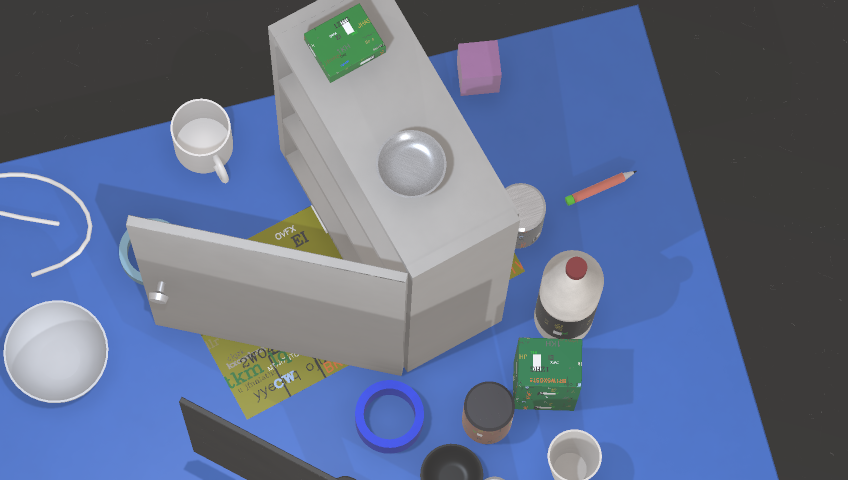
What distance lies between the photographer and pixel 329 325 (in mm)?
4464

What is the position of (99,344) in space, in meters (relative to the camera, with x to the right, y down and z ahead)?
(-0.480, 0.155, 4.674)

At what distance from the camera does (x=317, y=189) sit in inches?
187.02

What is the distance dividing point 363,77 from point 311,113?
0.680 ft

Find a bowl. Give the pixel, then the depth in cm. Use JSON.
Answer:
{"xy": [56, 351], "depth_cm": 469.6}

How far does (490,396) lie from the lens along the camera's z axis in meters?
4.58

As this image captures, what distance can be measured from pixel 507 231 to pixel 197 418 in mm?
494

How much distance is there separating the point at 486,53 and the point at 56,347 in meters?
0.78

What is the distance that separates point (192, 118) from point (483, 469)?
691 millimetres

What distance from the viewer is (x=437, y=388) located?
4696 millimetres

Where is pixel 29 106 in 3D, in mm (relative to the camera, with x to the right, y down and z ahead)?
(-684, -232, 5485)

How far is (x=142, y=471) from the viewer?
4658 mm

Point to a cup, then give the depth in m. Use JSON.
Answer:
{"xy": [574, 455], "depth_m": 4.671}

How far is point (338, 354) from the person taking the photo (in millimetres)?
4642

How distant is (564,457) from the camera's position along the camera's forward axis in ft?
15.32

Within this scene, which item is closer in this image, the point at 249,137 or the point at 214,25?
the point at 249,137

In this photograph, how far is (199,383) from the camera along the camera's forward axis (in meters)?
4.69

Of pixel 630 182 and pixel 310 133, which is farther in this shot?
pixel 630 182
